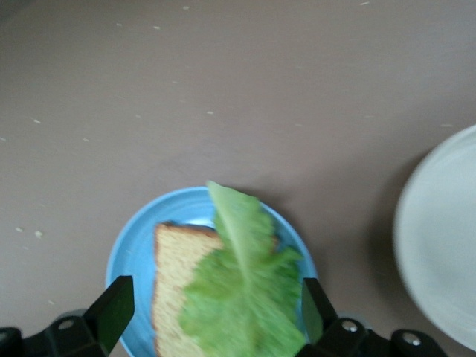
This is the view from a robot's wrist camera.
how far r the fingers from the lettuce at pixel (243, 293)
approx. 0.079 meters

